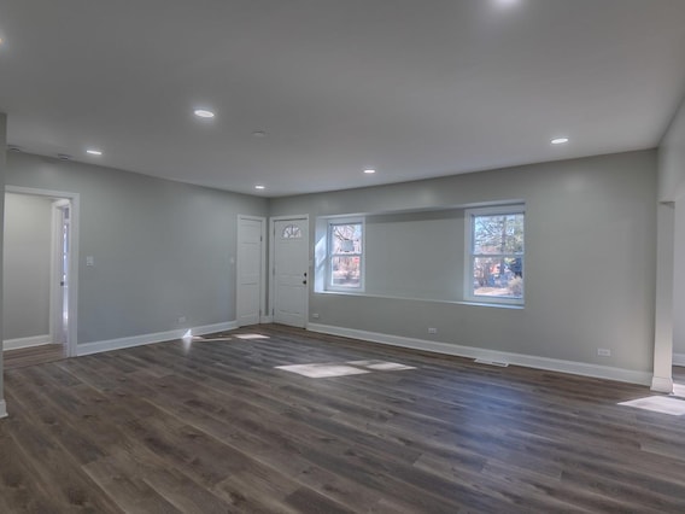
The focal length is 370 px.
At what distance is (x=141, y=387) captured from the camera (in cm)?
393

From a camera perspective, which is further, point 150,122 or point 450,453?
point 150,122

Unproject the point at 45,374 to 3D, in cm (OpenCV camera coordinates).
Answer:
(-342, 135, 434)

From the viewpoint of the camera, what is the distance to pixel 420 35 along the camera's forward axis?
2040 mm

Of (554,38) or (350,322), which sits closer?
(554,38)

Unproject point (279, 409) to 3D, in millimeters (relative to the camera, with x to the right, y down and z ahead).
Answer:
(-574, 1390, 3406)

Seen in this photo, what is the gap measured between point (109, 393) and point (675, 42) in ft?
17.0

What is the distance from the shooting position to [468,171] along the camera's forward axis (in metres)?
5.19

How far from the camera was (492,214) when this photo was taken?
539cm

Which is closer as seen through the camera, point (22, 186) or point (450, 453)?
point (450, 453)

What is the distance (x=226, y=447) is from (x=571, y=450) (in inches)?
99.0

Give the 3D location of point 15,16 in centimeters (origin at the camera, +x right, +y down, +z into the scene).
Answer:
(-169, -124, 195)

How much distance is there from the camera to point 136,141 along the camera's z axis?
406cm

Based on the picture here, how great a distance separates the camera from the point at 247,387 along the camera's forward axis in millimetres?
3963

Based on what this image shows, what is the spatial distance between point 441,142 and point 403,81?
1455mm

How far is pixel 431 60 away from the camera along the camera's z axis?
7.56 ft

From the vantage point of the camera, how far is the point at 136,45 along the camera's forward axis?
2.18m

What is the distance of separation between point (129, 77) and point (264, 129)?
4.02ft

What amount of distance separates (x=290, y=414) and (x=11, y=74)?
129 inches

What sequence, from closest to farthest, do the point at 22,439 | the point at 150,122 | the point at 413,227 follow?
the point at 22,439
the point at 150,122
the point at 413,227

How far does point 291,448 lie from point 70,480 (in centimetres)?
136

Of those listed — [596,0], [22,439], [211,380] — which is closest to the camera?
[596,0]

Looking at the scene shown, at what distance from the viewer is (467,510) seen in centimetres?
205
